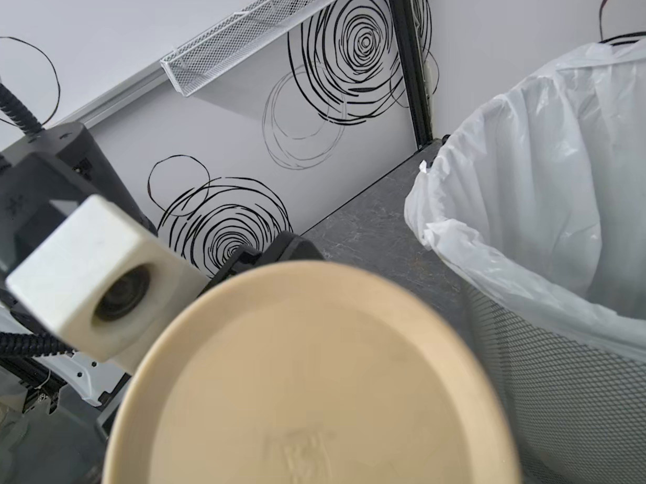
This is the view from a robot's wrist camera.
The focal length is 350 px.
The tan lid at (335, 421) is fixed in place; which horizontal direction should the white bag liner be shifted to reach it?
left
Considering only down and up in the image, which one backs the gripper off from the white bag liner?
down
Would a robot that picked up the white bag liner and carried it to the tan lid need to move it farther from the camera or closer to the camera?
closer
